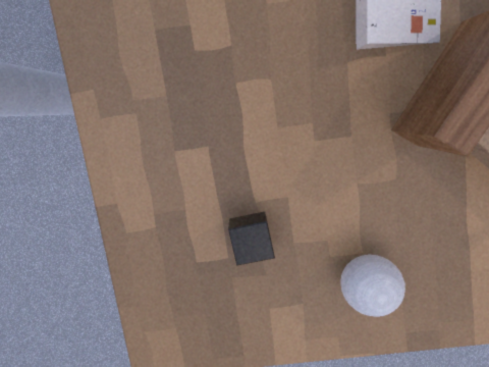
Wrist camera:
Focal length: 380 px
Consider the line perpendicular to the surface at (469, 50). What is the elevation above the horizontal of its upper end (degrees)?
0 deg
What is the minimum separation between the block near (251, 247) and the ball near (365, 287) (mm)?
48 mm
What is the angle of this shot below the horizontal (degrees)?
79 deg
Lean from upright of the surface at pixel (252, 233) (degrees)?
90 deg
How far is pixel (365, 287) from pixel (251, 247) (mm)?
75 mm
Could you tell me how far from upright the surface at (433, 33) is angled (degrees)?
67 deg
